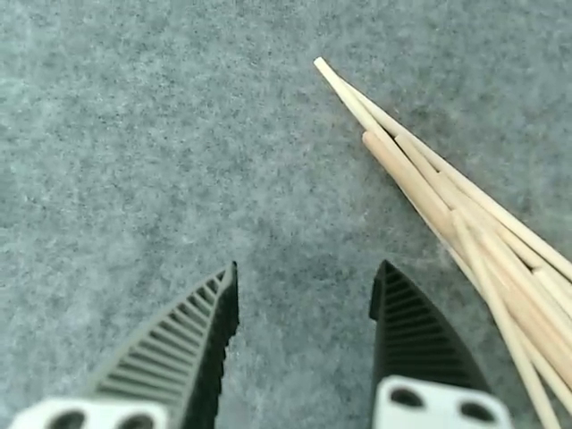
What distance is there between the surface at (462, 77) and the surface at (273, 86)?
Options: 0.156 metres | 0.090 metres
0.090 metres
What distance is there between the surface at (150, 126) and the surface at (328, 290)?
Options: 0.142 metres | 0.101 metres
0.101 metres
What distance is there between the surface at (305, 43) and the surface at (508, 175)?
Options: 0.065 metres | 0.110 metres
0.110 metres
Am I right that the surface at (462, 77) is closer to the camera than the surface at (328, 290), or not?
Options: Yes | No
No
